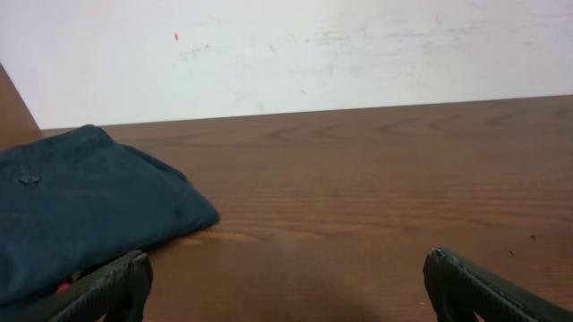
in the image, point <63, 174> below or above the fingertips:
above
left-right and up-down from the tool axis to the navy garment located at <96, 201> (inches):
8 left, 4 down
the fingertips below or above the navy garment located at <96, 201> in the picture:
below
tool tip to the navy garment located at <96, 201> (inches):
12
